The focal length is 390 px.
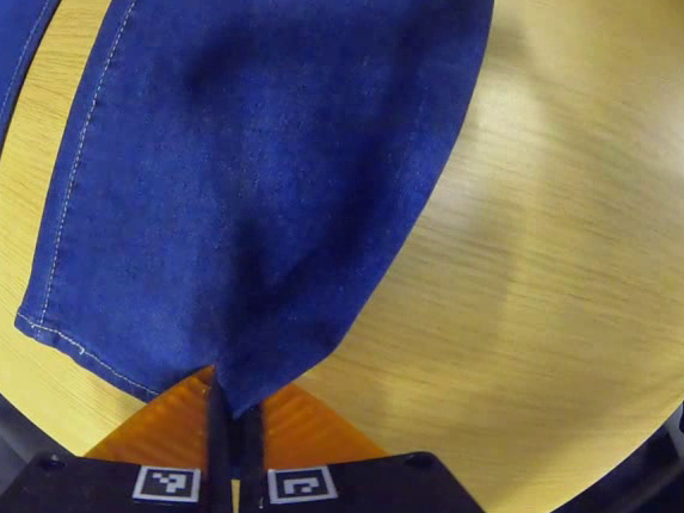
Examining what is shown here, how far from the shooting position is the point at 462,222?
4.79 inches

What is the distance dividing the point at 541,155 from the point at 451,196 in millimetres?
36

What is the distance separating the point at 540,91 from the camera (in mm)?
108

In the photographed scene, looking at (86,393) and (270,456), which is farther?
(86,393)

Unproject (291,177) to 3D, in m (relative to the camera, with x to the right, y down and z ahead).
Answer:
(-0.016, -0.029, 0.122)

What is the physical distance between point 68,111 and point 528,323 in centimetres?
23.3

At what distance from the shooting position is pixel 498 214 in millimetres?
119

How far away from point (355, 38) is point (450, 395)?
5.81 inches

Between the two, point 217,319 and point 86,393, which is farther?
point 86,393

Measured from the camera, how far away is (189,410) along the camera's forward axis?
0.097 m

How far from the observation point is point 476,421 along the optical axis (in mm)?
135

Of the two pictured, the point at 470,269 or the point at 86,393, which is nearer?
the point at 470,269

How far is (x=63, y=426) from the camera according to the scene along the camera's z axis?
0.206 m

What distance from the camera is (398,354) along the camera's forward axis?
0.134 meters

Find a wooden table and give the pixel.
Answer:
(610, 212)

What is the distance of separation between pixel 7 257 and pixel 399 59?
250mm

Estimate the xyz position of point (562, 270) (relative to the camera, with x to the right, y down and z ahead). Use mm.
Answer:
(79, 9, 120)

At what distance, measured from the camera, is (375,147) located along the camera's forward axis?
116mm
